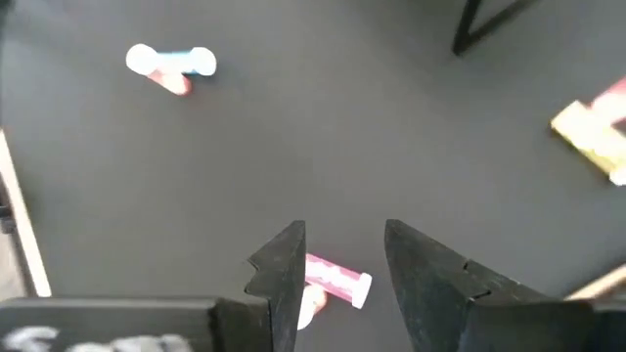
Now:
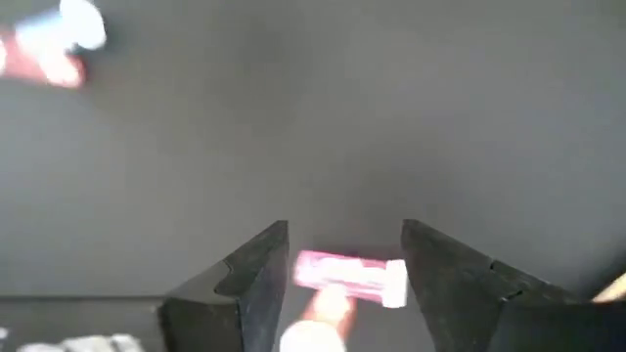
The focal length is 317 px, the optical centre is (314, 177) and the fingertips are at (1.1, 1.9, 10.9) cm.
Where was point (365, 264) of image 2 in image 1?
[343, 271]
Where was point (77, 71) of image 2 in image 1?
[186, 87]
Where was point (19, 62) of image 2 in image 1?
[156, 73]
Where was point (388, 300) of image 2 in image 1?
[354, 302]
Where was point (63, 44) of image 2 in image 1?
[185, 68]
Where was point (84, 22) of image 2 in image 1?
[202, 60]
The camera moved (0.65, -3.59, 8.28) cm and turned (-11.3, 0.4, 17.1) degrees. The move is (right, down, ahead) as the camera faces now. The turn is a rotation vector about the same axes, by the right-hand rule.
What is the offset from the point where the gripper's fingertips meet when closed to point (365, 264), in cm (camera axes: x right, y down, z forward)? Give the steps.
In image 1: (343, 271)
Lens distortion: small
With the camera's turn undone = (343, 271) rotated by (11.3, -0.4, -17.1) degrees = (356, 195)
Parallax in y = 195 - 264 = -69 px
Pixels from centre = 195 - 177 = 18 px
Depth = (focal length * move down - pixels from centre * move ahead) / parallax = (317 * (-3.59) - 18 * 8.28) / (-69) = (-1138.03 - 149.04) / (-69) = -1287.07 / (-69) = 18.7 cm
Right of the camera = (x - centre x) * depth / focal length = (365 - 314) * 18.7 / 317 = 3.0 cm
Down from the camera = (y - centre y) * depth / focal length = (264 - 177) * 18.7 / 317 = 5.1 cm
From the fingertips = (right, down, depth) - fingertips = (3.0, 5.1, 18.7) - (1.1, 1.9, 10.9) = (1.9, 3.2, 7.8) cm
If I closed now, would that point be between the fingertips? no
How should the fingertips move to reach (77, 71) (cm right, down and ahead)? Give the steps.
In image 1: (186, 87)
Lens distortion: small
With the camera's turn undone = (186, 87) rotated by (11.3, -0.4, -17.1) degrees = (143, 62)
Parallax in x = 143 - 77 = 66 px
Pixels from centre = 143 - 314 = -171 px
Depth = (focal length * move right - pixels from centre * move ahead) / parallax = (317 * 0.65 - (-171) * 8.28) / 66 = (206.05 - (-1415.88)) / 66 = 1621.93 / 66 = 24.6 cm
Right of the camera: about -18.6 cm
Down from the camera: about -8.4 cm
From the fingertips = (right, down, depth) - fingertips = (-18.6, -8.4, 24.6) - (1.1, 1.9, 10.9) = (-19.7, -10.3, 13.7) cm
If I closed now, would that point be between the fingertips? no
